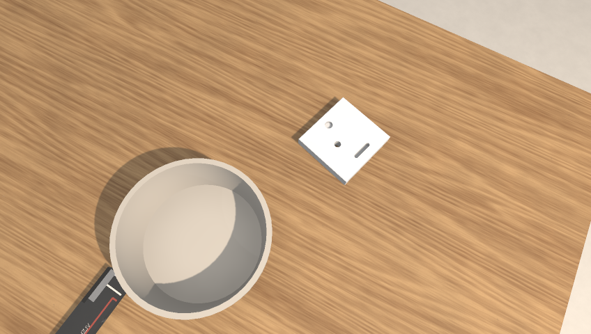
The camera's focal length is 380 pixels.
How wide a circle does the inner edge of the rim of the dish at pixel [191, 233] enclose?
Approximately 13.3 centimetres
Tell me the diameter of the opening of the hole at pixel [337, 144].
Approximately 0.7 centimetres
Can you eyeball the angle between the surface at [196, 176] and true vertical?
Approximately 10°
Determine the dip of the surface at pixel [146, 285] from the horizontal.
Approximately 80°
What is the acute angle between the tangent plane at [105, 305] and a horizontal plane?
Approximately 0°
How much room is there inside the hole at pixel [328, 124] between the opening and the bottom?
Approximately 0.4 centimetres
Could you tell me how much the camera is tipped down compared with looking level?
Approximately 71°
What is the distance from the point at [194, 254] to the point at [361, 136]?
Approximately 21.6 centimetres
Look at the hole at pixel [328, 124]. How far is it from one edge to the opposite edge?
Approximately 0.9 centimetres
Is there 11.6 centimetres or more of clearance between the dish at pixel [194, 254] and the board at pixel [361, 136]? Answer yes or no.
No
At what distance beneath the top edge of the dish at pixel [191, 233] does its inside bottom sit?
Approximately 4.9 centimetres
